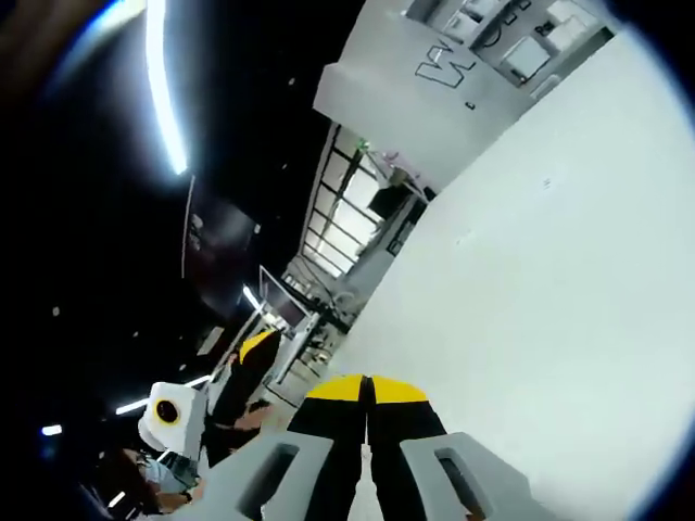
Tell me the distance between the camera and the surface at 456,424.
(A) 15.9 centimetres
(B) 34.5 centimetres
A
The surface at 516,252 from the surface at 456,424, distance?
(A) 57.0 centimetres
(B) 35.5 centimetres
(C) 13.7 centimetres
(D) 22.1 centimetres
D
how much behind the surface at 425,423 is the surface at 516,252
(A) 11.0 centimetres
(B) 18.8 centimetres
B
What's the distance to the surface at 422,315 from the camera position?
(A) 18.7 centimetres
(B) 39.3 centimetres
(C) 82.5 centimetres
B
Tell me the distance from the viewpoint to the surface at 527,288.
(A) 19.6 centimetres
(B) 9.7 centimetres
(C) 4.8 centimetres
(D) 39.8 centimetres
A
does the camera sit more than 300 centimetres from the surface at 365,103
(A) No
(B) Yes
A
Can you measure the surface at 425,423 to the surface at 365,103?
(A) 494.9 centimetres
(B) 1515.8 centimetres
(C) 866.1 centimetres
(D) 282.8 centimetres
D
